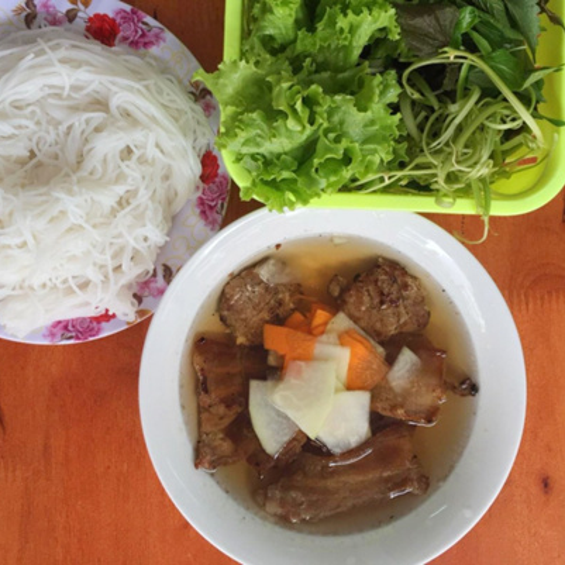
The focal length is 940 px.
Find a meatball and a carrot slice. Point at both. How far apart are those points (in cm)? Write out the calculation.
Meatball: at (382, 300), depth ≈ 44.2 cm
Carrot slice: at (362, 362), depth ≈ 44.4 cm
Difference in the image plane ≈ 3.1 cm
Depth difference = 44.4 − 44.2 = 0.2 cm
Distance = √(difference in the image plane² + depth difference²) = √(3.1² + 0.2²) = 3.1 cm
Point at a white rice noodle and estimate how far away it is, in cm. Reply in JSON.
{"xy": [51, 175], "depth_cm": 44.8}
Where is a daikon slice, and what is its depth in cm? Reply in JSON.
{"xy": [306, 393], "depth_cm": 43.6}
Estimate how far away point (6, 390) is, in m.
0.472
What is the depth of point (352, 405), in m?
0.442
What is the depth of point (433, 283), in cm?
44.1
